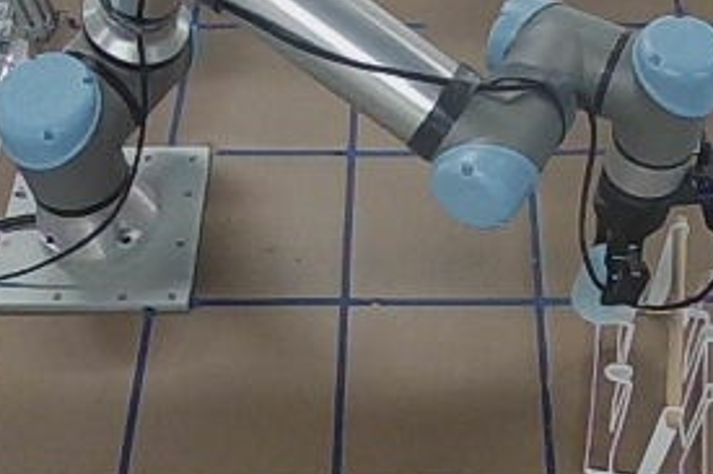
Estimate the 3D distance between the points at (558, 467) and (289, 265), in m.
0.425
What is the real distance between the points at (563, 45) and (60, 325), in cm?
71.3
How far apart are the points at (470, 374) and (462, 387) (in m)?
0.020
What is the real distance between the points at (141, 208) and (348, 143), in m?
0.297
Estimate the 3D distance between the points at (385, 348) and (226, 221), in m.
0.284
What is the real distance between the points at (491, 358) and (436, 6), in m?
0.608
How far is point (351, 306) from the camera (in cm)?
117.6
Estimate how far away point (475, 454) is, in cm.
107.4
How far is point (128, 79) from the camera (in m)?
1.086
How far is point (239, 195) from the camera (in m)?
1.261
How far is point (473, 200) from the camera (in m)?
0.744
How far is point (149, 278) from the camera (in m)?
1.183
